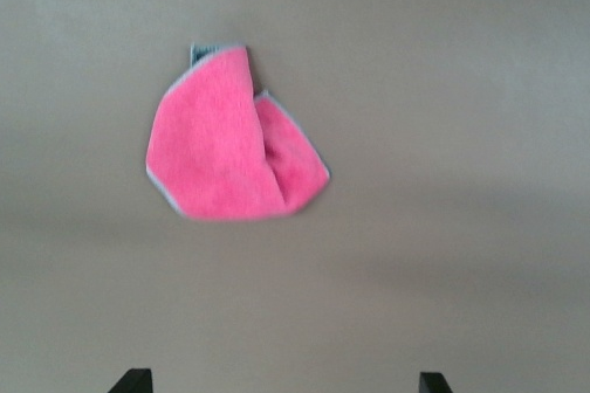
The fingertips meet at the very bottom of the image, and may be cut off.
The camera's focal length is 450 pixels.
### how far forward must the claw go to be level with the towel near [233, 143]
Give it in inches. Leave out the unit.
12.4

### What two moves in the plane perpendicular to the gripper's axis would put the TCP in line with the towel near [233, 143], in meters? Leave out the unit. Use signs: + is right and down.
-0.075, -0.098

